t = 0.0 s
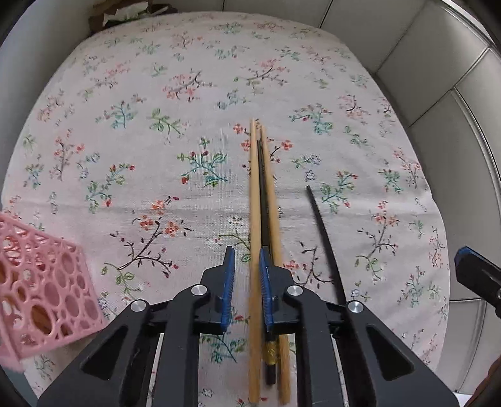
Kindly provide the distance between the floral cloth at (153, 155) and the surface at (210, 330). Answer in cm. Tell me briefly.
Approximately 13.4 cm.
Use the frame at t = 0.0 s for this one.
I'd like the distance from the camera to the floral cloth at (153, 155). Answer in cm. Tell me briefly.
About 14.3 cm from the camera.
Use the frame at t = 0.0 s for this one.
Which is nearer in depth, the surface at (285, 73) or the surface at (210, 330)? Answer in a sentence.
That would be the surface at (210, 330).
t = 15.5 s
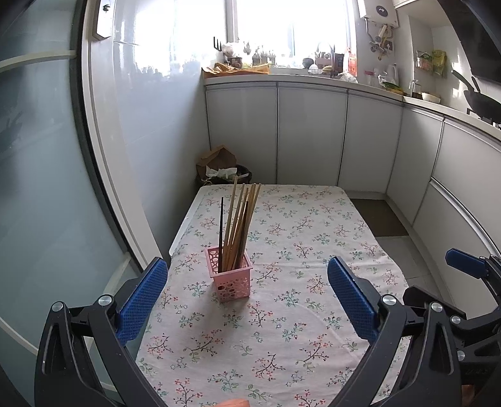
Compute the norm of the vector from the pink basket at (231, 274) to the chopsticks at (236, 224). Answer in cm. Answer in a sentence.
I'd say 9.4 cm.
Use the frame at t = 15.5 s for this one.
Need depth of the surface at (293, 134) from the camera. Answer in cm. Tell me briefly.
Around 104.4 cm.
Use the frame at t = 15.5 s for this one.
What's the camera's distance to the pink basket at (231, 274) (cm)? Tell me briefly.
Roughly 33.2 cm from the viewpoint.
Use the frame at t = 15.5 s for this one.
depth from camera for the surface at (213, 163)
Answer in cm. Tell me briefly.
Around 99.0 cm.
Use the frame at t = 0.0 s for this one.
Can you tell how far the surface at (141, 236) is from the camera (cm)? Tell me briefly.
Estimated at 12.4 cm.
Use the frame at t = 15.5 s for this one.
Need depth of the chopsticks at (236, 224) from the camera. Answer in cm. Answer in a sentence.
The depth is 36.7 cm.
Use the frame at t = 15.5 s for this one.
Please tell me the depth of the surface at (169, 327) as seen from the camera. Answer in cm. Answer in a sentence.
I'd estimate 30.7 cm.
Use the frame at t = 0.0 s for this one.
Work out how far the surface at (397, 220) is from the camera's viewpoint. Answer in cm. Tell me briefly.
16.5 cm, roughly.
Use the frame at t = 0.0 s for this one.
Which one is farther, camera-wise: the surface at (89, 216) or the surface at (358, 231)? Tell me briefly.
the surface at (358, 231)
